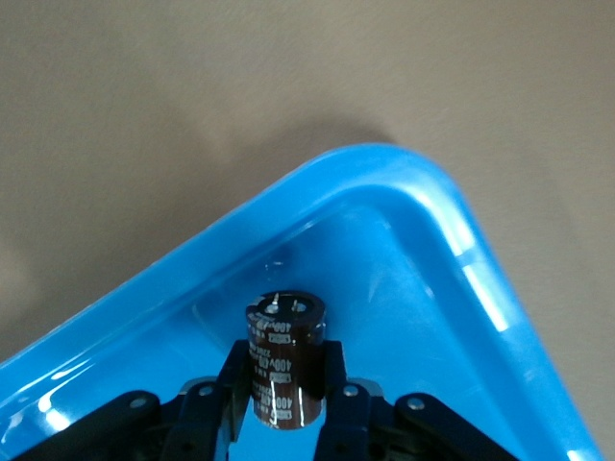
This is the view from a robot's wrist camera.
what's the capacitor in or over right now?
the blue tray

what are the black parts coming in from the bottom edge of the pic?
gripper fingers

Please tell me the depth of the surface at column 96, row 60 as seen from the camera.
14 centimetres

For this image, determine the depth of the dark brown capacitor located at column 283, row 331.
13 centimetres

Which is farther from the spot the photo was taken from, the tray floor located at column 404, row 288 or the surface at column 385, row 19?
The tray floor located at column 404, row 288

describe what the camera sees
A black gripper has a dark brown capacitor between its fingers, over the corner of a shiny blue tray on a beige surface.

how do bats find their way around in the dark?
Most bats use echolocation, making calls and listening for the echoes.

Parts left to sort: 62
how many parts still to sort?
62 parts

